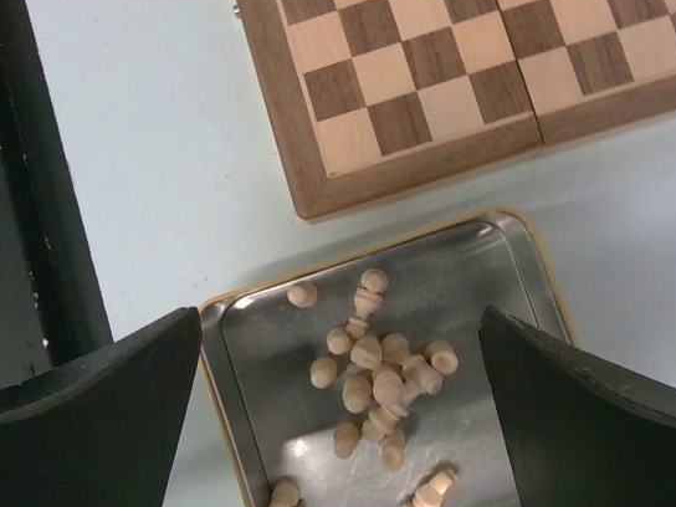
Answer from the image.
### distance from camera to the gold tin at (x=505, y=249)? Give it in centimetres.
Roughly 28.7 centimetres.

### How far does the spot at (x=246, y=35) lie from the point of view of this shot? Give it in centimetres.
Roughly 29.0 centimetres.

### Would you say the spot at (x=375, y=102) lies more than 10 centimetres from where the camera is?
Yes.

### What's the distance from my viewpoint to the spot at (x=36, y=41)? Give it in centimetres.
Roughly 33.0 centimetres.

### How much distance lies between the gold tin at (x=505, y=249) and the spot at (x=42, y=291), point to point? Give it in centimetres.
Roughly 29.4 centimetres.

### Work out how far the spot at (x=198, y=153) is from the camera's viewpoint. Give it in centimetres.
Roughly 31.2 centimetres.

